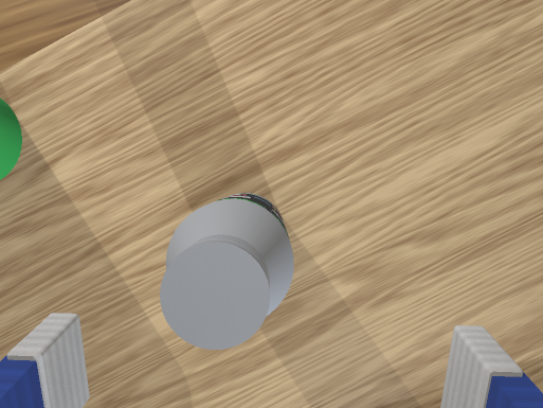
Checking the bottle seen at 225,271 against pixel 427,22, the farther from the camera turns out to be pixel 427,22.
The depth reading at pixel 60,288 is 229 millimeters.
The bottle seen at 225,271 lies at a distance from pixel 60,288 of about 175 millimeters.
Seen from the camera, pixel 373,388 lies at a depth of 234 millimeters.
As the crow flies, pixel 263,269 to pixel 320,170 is 132 millimeters.
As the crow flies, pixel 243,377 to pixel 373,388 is 80 millimeters.
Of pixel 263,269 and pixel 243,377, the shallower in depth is pixel 263,269.
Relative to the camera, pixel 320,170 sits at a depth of 225 millimeters.
